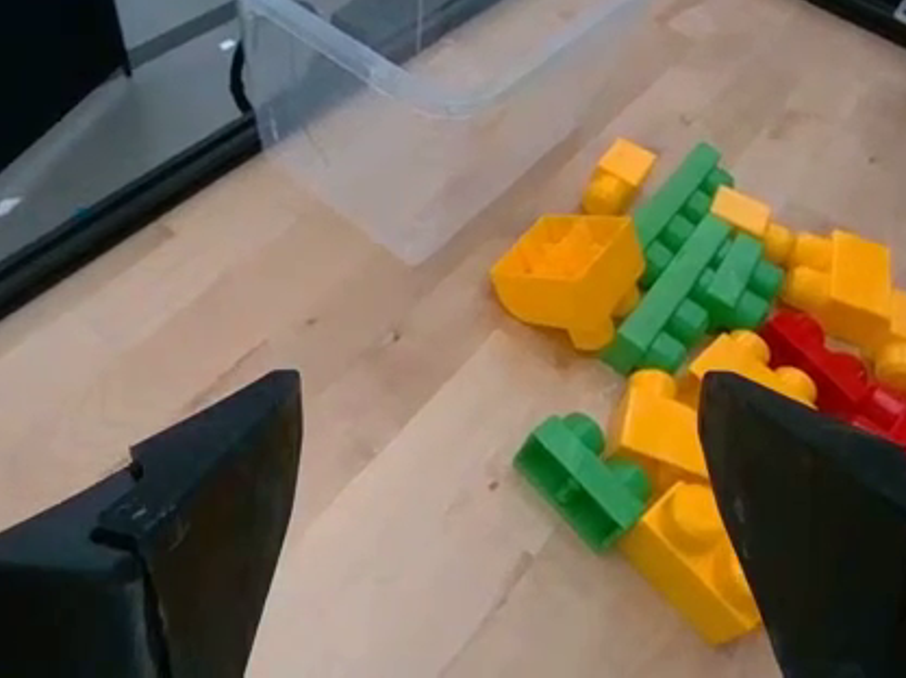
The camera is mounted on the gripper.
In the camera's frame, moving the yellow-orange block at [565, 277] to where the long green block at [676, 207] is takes 8.7 centimeters right, 4.7 centimeters up and 6.7 centimeters forward.
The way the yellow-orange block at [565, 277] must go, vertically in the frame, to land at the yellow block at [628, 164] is up.
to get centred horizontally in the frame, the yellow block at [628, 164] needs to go left.
